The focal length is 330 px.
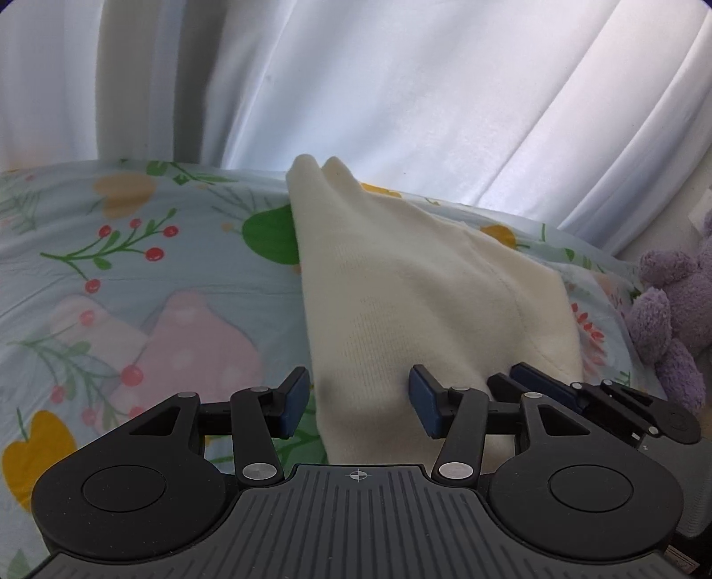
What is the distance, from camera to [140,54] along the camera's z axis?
180 millimetres

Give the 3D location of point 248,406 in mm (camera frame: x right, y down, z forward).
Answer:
(-31, 32, 88)

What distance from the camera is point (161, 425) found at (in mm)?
76

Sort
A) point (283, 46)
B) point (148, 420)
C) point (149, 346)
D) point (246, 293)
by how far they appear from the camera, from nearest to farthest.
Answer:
point (148, 420) → point (149, 346) → point (246, 293) → point (283, 46)

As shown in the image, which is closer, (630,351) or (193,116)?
(193,116)

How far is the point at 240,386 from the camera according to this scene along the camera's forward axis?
17.0cm

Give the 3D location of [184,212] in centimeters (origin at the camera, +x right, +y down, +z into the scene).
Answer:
(-13.7, -6.5, 23.3)

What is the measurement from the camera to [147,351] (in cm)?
16.1

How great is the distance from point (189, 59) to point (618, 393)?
0.415 metres

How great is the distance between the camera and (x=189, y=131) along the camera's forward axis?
274mm

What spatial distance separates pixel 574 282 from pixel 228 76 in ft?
1.455

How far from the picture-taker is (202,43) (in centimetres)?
20.4

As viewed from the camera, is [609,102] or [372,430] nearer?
[372,430]

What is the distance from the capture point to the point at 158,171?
26.0cm

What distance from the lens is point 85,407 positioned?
0.128 meters

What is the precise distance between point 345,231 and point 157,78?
23.1cm

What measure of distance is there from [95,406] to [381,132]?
1.184 feet
